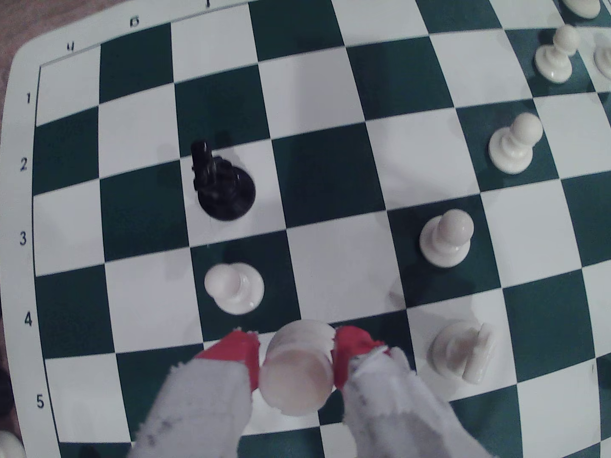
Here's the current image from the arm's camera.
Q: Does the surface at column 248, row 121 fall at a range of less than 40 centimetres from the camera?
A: Yes.
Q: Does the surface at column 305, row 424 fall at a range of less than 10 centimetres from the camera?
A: No.
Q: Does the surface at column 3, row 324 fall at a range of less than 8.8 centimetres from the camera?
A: No.
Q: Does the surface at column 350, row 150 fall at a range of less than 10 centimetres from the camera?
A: No.
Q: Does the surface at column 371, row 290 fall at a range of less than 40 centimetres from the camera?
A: Yes.
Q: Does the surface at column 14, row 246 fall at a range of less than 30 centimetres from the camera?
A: Yes.
